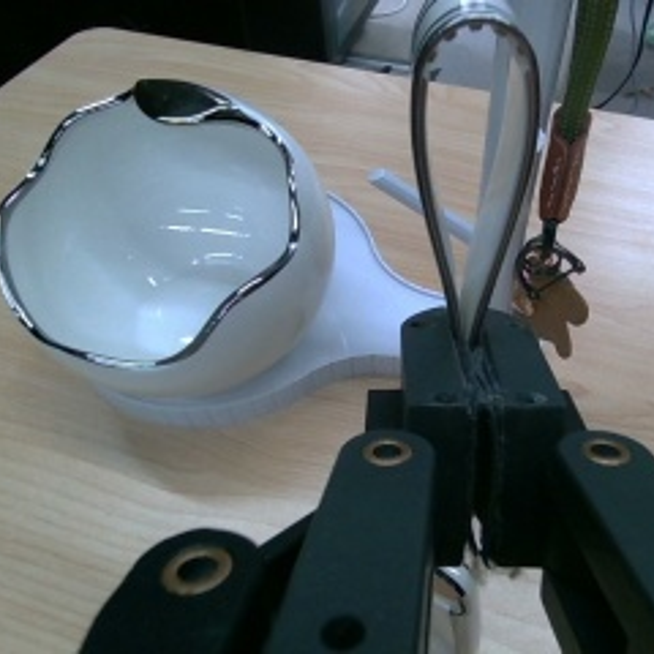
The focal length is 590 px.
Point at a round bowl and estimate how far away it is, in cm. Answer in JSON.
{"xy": [162, 227], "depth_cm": 28.9}
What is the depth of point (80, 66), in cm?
47.7
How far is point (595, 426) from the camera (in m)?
0.278
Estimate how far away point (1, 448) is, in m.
0.271
